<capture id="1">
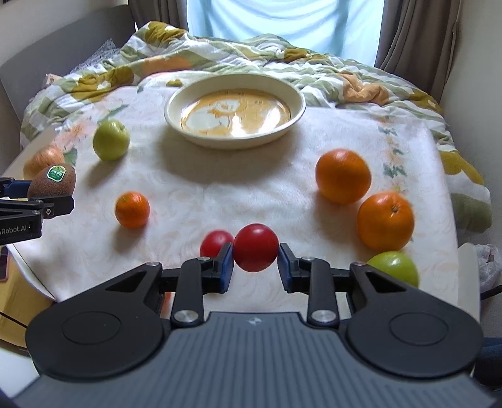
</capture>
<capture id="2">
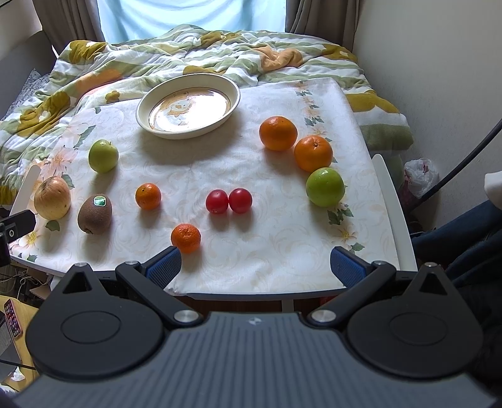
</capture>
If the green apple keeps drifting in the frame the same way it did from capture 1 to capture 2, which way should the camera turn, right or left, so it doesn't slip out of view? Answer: right
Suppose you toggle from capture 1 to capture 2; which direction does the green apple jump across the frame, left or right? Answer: right
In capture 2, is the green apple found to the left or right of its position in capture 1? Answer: right
